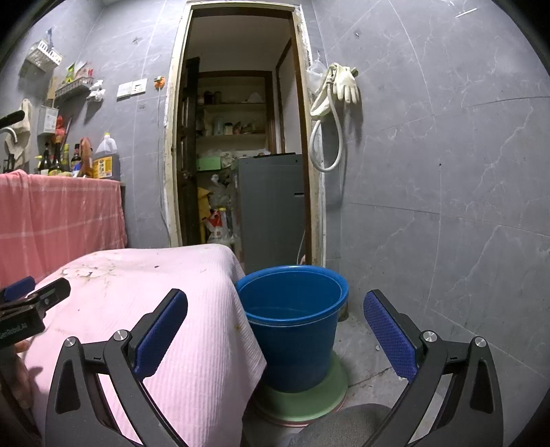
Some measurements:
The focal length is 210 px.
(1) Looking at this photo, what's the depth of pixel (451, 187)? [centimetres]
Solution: 40.6 centimetres
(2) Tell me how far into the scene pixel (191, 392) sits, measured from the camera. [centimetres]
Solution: 13.8 centimetres
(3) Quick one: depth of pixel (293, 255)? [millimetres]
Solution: 1438 millimetres
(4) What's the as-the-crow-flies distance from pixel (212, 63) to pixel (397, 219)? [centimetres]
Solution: 228.8 centimetres
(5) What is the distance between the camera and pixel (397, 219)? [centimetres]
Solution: 64.9 centimetres
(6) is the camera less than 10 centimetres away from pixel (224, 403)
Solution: no
